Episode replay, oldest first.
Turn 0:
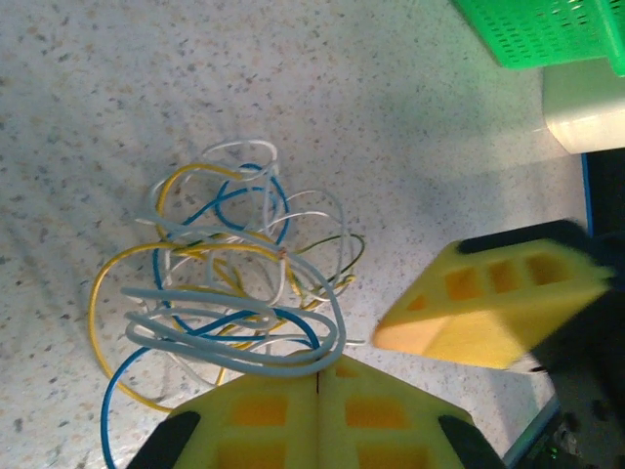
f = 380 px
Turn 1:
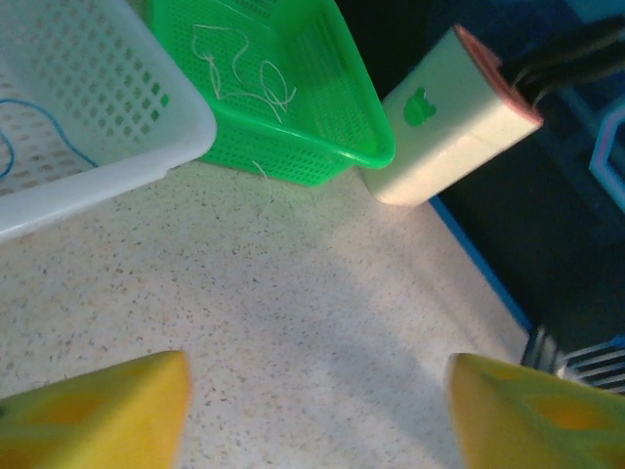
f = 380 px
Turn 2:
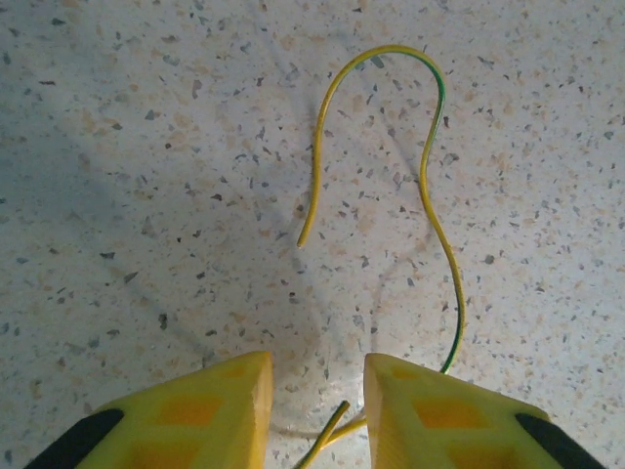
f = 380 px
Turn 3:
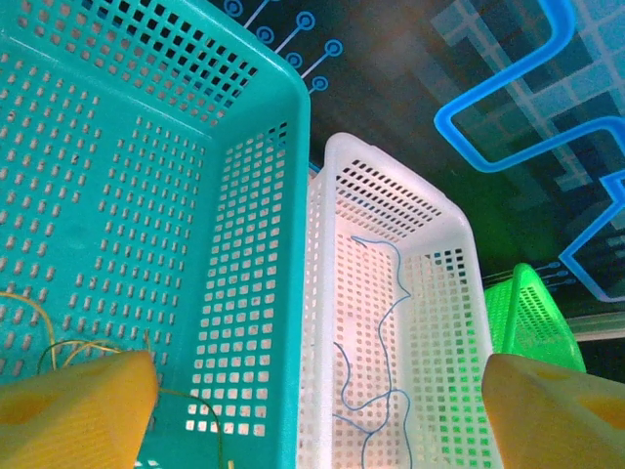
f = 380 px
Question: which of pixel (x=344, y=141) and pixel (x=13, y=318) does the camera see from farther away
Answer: Pixel (x=344, y=141)

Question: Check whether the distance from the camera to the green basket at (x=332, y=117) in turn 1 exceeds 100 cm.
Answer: No

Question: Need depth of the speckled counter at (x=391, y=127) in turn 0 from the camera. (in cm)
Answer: 25.4 cm

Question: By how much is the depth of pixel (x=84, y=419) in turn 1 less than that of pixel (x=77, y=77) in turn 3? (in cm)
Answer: 24.6 cm

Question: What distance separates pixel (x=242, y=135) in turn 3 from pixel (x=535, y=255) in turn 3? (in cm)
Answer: 53.2 cm

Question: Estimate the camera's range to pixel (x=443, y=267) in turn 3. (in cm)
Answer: 49.3 cm

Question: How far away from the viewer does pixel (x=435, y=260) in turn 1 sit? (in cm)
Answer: 54.3 cm

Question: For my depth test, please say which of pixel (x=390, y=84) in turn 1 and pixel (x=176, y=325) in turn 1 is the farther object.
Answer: Pixel (x=390, y=84) in turn 1

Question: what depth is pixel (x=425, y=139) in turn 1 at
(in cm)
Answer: 46.1 cm

